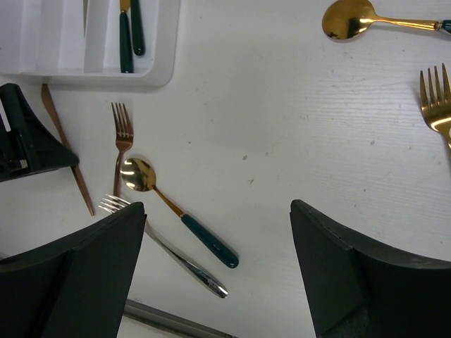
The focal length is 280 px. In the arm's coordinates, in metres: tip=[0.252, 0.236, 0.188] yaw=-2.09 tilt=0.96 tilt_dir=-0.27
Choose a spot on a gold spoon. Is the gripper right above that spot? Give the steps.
Gold spoon: pixel (348, 17)
Spot straight below the gripper: (273, 194)
Offset right in the picture ≈ 0.081 m
Offset up in the picture ≈ 0.174 m
Picture right, in the arm's axes = (cos(yaw), sin(yaw)) = (cos(-2.09), sin(-2.09)) = (-0.496, -0.868)
Picture up, in the arm's axes = (-sin(yaw), cos(yaw)) = (0.868, -0.496)
Move = offset right · picture right + offset up · picture up = 0.081 · (-0.496, -0.868) + 0.174 · (0.868, -0.496) = (0.111, -0.157) m
New position = tip + move = (0.252, 0.236) + (0.111, -0.157) = (0.363, 0.079) m
Distance to move = √(0.111² + (-0.157)²) = 0.192 m
Lined up (within 0.02 m)? 0.192 ≥ 0.02, so no
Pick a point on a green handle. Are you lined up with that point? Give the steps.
Green handle: pixel (212, 242)
Spot straight below the gripper: (273, 194)
Offset right in the picture ≈ -0.069 m
Offset up in the picture ≈ -0.054 m
Picture right, in the arm's axes = (cos(yaw), sin(yaw)) = (cos(-2.09), sin(-2.09)) = (-0.496, -0.868)
Picture up, in the arm's axes = (-sin(yaw), cos(yaw)) = (0.868, -0.496)
Move = offset right · picture right + offset up · picture up = -0.069 · (-0.496, -0.868) + (-0.054) · (0.868, -0.496) = (-0.013, 0.087) m
New position = tip + move = (0.252, 0.236) + (-0.013, 0.087) = (0.239, 0.323) m
Distance to move = √((-0.013)² + 0.087²) = 0.088 m
Lined up (within 0.02 m)? 0.088 ≥ 0.02, so no
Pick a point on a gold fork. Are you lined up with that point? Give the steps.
Gold fork: pixel (435, 109)
Spot straight below the gripper: (273, 194)
Offset right in the picture ≈ 0.152 m
Offset up in the picture ≈ 0.077 m
Picture right, in the arm's axes = (cos(yaw), sin(yaw)) = (cos(-2.09), sin(-2.09)) = (-0.496, -0.868)
Picture up, in the arm's axes = (-sin(yaw), cos(yaw)) = (0.868, -0.496)
Move = offset right · picture right + offset up · picture up = 0.152 · (-0.496, -0.868) + 0.077 · (0.868, -0.496) = (-0.009, -0.170) m
New position = tip + move = (0.252, 0.236) + (-0.009, -0.170) = (0.243, 0.066) m
Distance to move = √((-0.009)² + (-0.170)²) = 0.170 m
Lined up (within 0.02 m)? 0.170 ≥ 0.02, so no
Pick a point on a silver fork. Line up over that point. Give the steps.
Silver fork: pixel (111, 203)
Spot straight below the gripper: (273, 194)
Offset right in the picture ≈ -0.215 m
Offset up in the picture ≈ -0.012 m
Picture right, in the arm's axes = (cos(yaw), sin(yaw)) = (cos(-2.09), sin(-2.09)) = (-0.496, -0.868)
Picture up, in the arm's axes = (-sin(yaw), cos(yaw)) = (0.868, -0.496)
Move = offset right · picture right + offset up · picture up = -0.215 · (-0.496, -0.868) + (-0.012) · (0.868, -0.496) = (0.096, 0.193) m
New position = tip + move = (0.252, 0.236) + (0.096, 0.193) = (0.348, 0.429) m
Distance to move = √(0.096² + 0.193²) = 0.216 m
Lined up to begin with (within 0.02 m)? 0.216 ≥ 0.02, so no
